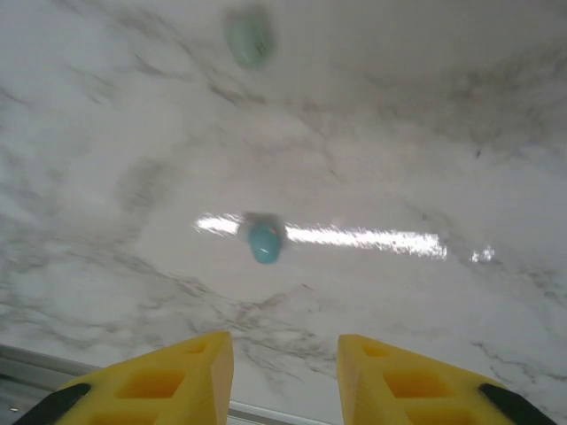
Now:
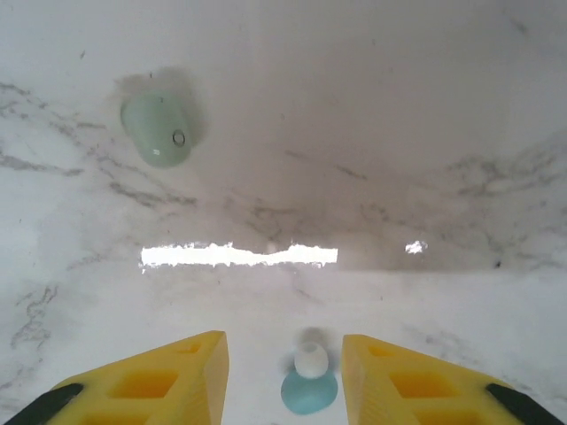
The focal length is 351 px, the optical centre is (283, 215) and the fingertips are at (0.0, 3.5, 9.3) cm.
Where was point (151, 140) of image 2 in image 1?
[242, 49]
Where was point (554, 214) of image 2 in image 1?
[521, 115]
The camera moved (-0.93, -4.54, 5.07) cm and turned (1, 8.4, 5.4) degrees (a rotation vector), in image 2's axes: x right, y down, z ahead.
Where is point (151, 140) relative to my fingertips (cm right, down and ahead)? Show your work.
Same point in image 1: (242, 49)
Lens distortion: small
Corrected for the turn = (242, 49) rotated by (-1, -8.4, -5.4) degrees = (173, 58)
Shift in y = 58 − 140 = -82 px
Pixels from centre = 58 − 215 = -157 px
Depth = (focal length × move down − pixels from centre × move ahead) ÷ shift = (351 × (-4.54) − (-157) × 5.07) ÷ (-82) = (-1593.54 − (-795.99)) ÷ (-82) = -797.55 ÷ (-82) = 9.7 cm
Right of the camera = (x − centre x) × depth ÷ focal length = (151 − 283) × 9.7 ÷ 351 = -3.6 cm
Down from the camera = (y − centre y) × depth ÷ focal length = (140 − 215) × 9.7 ÷ 351 = -2.1 cm
Offset = (right, down, depth) − fingertips = (-3.6, -2.1, 9.7) − (0.0, 3.5, 9.3) = (-3.6, -5.6, 0.4) cm
Between the fingers? no
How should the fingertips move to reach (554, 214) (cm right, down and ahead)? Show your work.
Same point in image 1: (521, 115)
Lens distortion: small
Corrected for the turn = (521, 115) rotated by (-1, -8.4, -5.4) degrees = (442, 111)
Shift in x = 442 − 554 = -112 px
Pixels from centre = 442 − 283 = 159 px
Depth = (focal length × move right − pixels from centre × move ahead) ÷ shift = (351 × (-0.93) − 159 × 5.07) ÷ (-112) = (-326.43 − 806.13) ÷ (-112) = -1132.56 ÷ (-112) = 10.1 cm
Right of the camera = (x − centre x) × depth ÷ focal length = (554 − 283) × 10.1 ÷ 351 = 7.8 cm
Down from the camera = (y − centre y) × depth ÷ focal length = (214 − 215) × 10.1 ÷ 351 = 0.0 cm
Offset = (right, down, depth) − fingertips = (7.8, 0.0, 10.1) − (0.0, 3.5, 9.3) = (7.8, -3.5, 0.8) cm
Between the fingers? no
